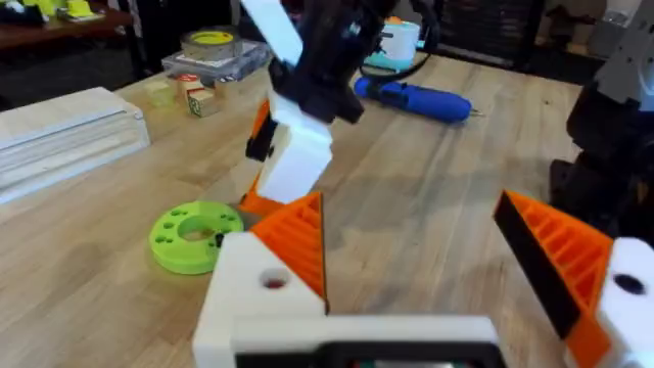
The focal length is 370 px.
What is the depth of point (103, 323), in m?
0.304
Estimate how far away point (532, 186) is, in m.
0.496
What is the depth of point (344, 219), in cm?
42.3
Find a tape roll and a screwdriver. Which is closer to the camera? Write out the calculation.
Tape roll: pixel (209, 45), depth ≈ 68.1 cm
Screwdriver: pixel (441, 105), depth ≈ 61.0 cm
Comparison: 61.0 < 68.1
Answer: screwdriver
